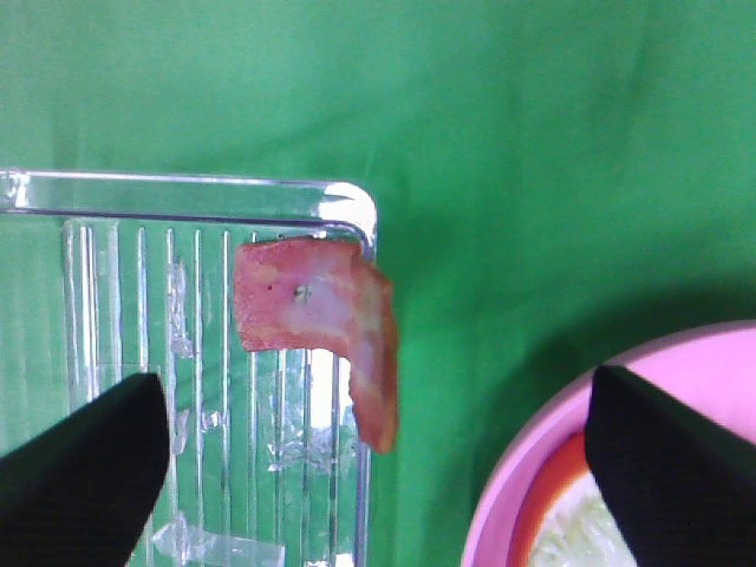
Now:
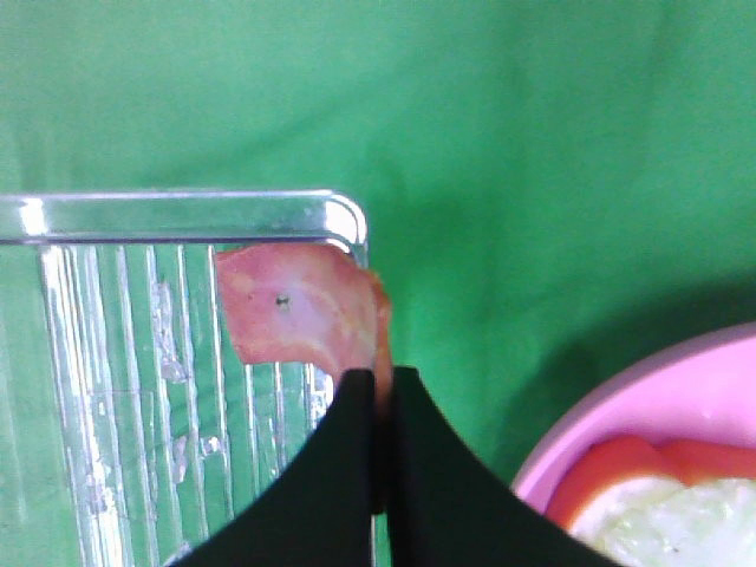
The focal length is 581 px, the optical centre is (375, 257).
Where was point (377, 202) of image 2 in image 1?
[385, 201]
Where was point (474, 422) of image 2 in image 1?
[463, 407]
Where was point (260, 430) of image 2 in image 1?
[260, 407]
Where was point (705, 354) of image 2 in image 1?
[671, 347]
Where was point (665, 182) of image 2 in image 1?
[643, 195]
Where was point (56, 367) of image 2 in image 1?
[70, 339]
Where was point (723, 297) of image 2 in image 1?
[691, 301]
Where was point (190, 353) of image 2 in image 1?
[200, 331]
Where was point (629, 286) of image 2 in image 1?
[607, 288]
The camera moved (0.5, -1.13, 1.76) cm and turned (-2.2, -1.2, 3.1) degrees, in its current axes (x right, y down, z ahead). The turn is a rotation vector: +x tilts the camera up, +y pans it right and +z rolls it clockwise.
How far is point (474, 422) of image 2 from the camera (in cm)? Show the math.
Same point in image 1: (463, 407)
Lens distortion: small
Corrected for the turn = (463, 407) rotated by (2.2, 1.2, -3.1) degrees = (482, 379)
Disparity in y = 379 - 422 = -43 px
Pixels from centre = 379 - 257 = 122 px
Depth = (focal length · move down - pixels from centre · move ahead) / disparity = (581 · (-1.13) - 122 · 1.76) / (-43) = (-656.53 - 214.72) / (-43) = -871.25 / (-43) = 20.3 cm
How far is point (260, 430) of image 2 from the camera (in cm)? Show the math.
Same point in image 1: (260, 407)
Lens distortion: small
Corrected for the turn = (260, 407) rotated by (2.2, 1.2, -3.1) degrees = (281, 388)
Disparity in y = 388 - 430 = -42 px
Pixels from centre = 388 - 257 = 131 px
Depth = (focal length · move down - pixels from centre · move ahead) / disparity = (581 · (-1.13) - 131 · 1.76) / (-42) = (-656.53 - 230.56) / (-42) = -887.09 / (-42) = 21.1 cm
